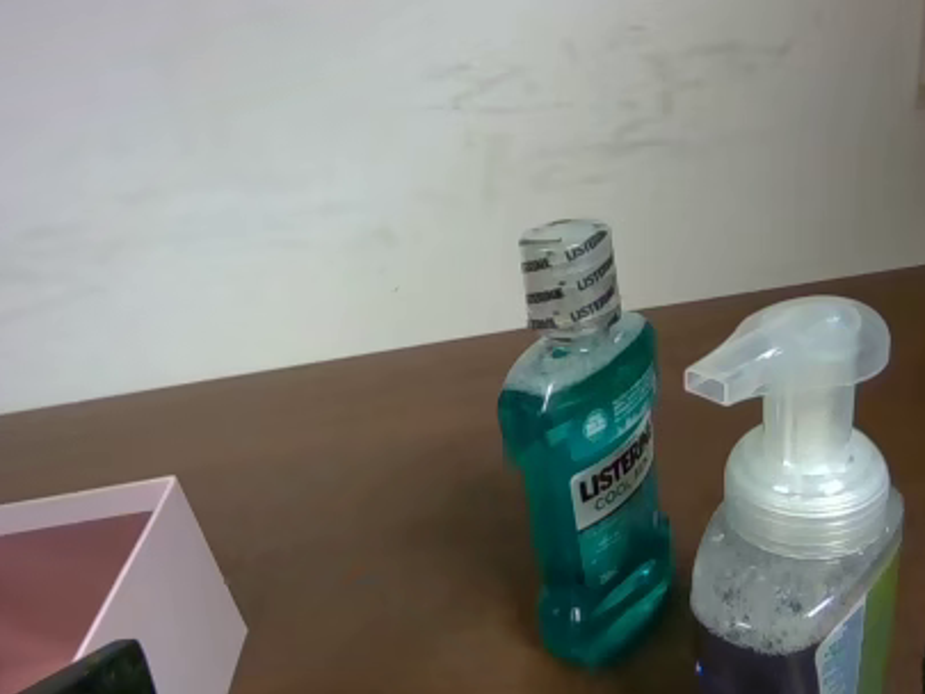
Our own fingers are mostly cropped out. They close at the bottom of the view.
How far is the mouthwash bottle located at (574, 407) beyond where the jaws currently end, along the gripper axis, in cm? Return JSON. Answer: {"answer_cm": 15.7}
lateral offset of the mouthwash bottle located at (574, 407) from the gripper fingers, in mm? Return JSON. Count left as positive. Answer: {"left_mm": -21}
